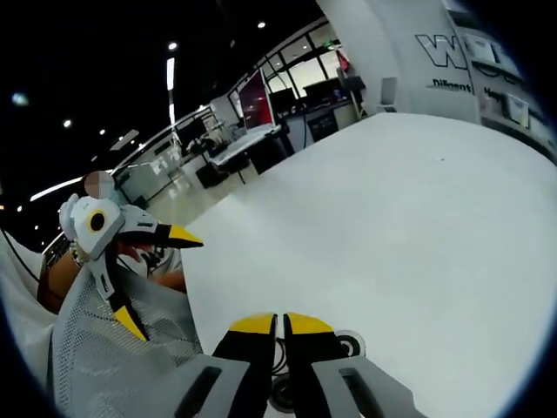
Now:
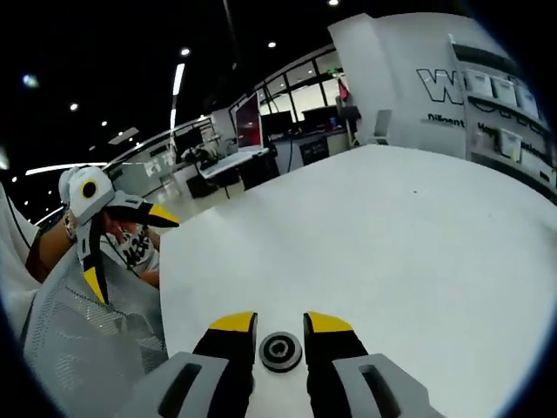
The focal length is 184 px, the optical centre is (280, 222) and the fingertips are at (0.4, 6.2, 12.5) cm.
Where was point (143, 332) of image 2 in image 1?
[173, 339]
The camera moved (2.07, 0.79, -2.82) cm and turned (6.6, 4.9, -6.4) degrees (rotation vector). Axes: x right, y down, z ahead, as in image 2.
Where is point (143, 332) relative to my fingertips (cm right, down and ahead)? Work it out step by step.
In image 1: (173, 339)
Lens distortion: too large to triangulate
Depth by eye ≈ 18.3 cm
Right of the camera ≈ -20.9 cm
Down from the camera ≈ 16.7 cm
From the fingertips = (right, down, depth) − fingertips = (-20.9, 16.7, 18.3) − (0.4, 6.2, 12.5) = (-21.3, 10.5, 5.8) cm
If I closed now, would that point be between the fingertips? no
